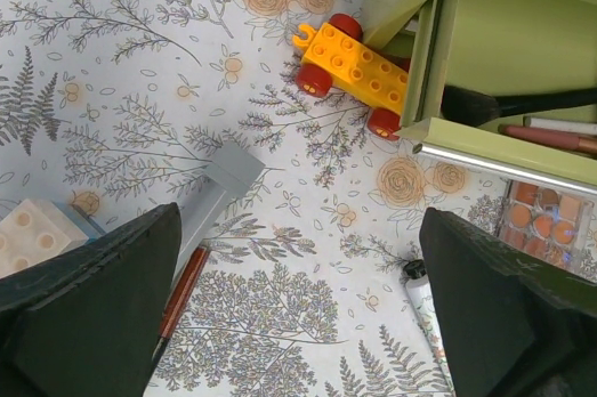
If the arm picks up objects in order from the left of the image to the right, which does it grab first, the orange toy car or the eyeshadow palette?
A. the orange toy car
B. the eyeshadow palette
A.
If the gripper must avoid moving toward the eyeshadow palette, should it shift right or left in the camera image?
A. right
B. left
B.
